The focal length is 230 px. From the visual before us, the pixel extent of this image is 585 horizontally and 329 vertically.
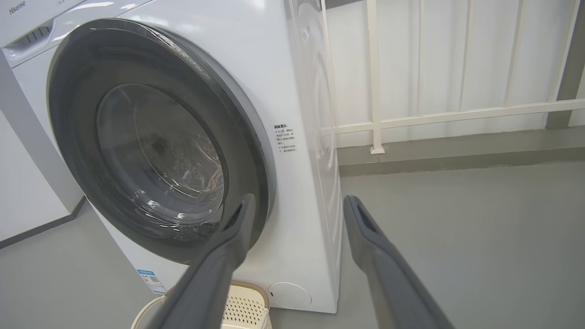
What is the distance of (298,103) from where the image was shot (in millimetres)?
324

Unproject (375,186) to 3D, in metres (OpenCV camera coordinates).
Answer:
(0.382, 0.100, 1.026)

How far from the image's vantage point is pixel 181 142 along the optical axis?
17.72 inches

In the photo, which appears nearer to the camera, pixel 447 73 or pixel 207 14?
pixel 207 14

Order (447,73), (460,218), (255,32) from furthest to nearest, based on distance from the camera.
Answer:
(447,73) → (460,218) → (255,32)

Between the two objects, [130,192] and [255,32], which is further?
[130,192]

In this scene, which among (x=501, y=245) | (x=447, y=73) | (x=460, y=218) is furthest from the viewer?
(x=447, y=73)

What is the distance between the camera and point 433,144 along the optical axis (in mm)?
1107

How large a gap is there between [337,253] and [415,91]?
840 millimetres

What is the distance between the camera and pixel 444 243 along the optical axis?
2.165 ft

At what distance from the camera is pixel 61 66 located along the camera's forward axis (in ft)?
1.125

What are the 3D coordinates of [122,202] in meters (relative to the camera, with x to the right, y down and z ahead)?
(-0.381, 0.085, 0.485)

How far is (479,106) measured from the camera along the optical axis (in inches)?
38.55

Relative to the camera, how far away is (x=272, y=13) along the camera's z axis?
0.280 m

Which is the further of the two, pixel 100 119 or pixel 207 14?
pixel 100 119

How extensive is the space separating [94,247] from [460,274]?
1416 millimetres

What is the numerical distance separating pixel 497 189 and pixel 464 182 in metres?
0.112

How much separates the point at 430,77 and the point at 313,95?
0.844 m

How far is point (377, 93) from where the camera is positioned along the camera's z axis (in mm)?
1009

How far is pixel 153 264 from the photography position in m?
0.596

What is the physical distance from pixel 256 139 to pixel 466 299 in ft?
1.962

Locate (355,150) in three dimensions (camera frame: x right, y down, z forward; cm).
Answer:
(33.2, -7.6, 118.1)

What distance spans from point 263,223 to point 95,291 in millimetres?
834
